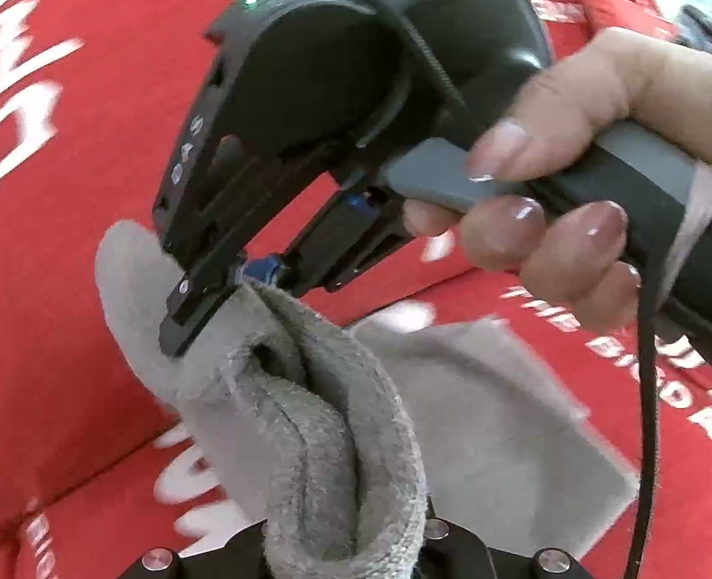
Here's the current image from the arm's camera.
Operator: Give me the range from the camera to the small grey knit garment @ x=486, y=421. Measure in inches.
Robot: 11.5 inches.
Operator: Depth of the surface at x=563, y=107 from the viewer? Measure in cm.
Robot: 7.2 centimetres.
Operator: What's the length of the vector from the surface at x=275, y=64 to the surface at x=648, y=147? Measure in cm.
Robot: 8.6 centimetres.
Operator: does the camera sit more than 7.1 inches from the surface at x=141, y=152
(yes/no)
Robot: Yes.
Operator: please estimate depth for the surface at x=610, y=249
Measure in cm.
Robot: 7.1 centimetres.
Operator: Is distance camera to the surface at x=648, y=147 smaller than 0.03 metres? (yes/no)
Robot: No.
